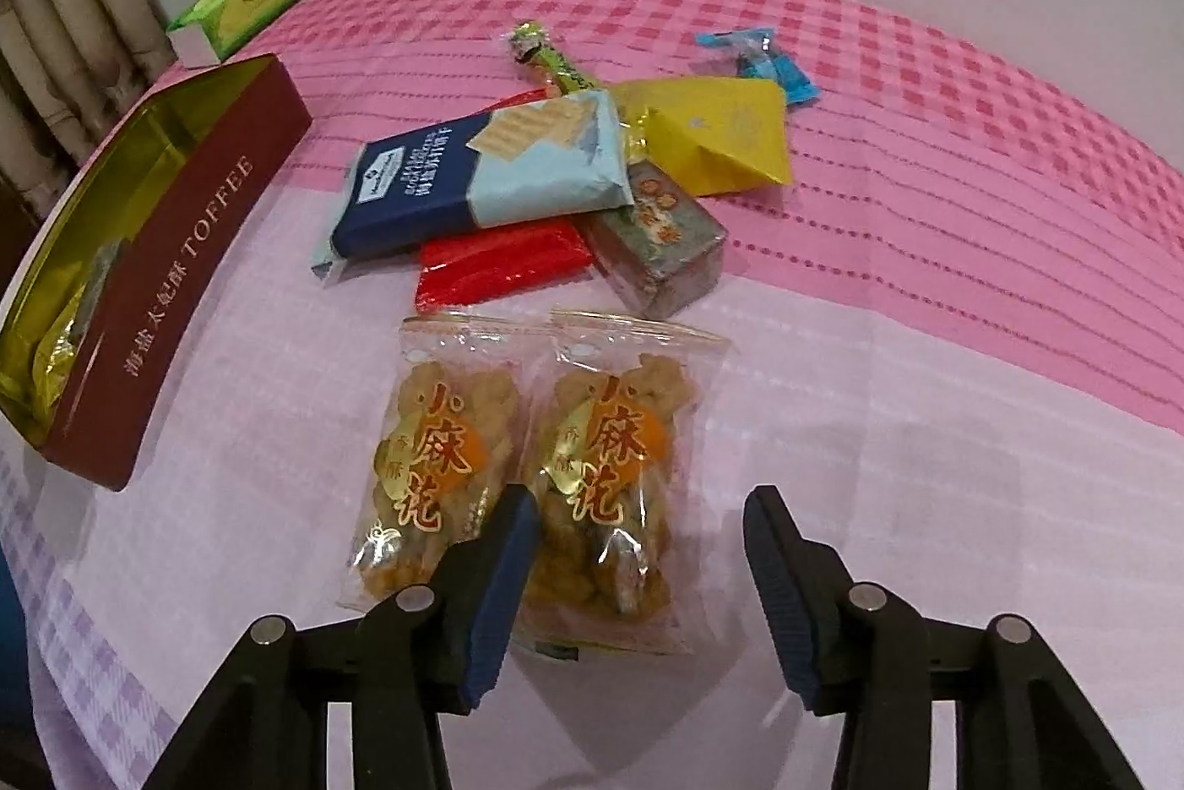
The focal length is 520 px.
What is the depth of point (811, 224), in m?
0.187
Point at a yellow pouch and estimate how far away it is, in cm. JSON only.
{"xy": [726, 138], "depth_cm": 18.0}
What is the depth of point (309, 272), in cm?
18.5
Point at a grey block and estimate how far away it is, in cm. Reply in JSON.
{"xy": [667, 239], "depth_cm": 15.5}
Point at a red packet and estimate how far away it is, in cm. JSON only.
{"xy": [507, 269], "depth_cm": 16.9}
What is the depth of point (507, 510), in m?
0.103
